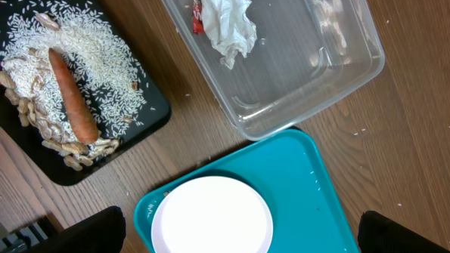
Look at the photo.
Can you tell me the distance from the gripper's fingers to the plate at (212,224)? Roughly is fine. about 31 centimetres
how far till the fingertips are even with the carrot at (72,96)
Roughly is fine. about 23 centimetres
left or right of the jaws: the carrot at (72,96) left
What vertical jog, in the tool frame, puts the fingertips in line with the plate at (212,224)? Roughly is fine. down by 22 centimetres
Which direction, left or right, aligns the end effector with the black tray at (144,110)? left
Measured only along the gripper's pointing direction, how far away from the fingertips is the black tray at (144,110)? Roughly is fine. about 25 centimetres
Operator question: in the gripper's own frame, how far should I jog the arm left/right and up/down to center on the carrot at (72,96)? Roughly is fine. left by 22 centimetres and down by 2 centimetres
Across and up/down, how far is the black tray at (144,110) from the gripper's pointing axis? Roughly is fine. left by 14 centimetres and down by 5 centimetres
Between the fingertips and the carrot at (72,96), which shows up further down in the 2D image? the fingertips
